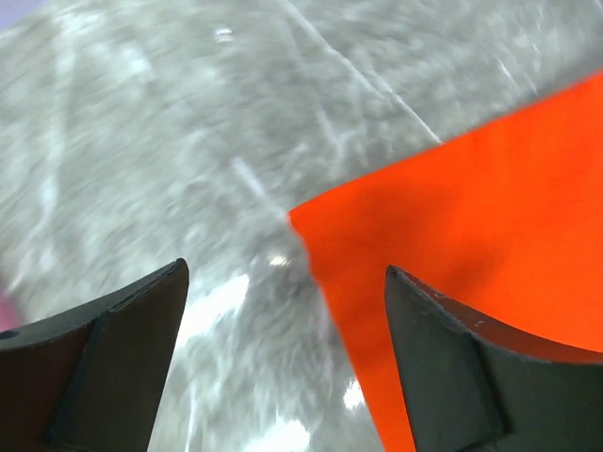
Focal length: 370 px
Fingertips: closer than 3 in to the orange cloth at pixel (491, 216)? Write 1 for yes and 0 for no.
=> 0
